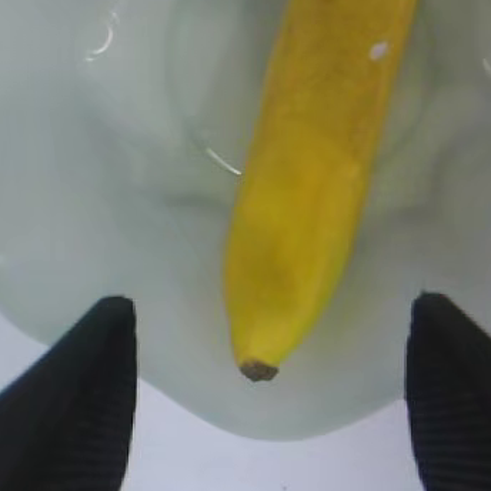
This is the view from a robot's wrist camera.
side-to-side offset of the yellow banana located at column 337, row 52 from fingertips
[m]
0.019 m to the right

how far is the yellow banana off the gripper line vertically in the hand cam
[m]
0.032 m up

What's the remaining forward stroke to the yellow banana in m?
roughly 0.086 m

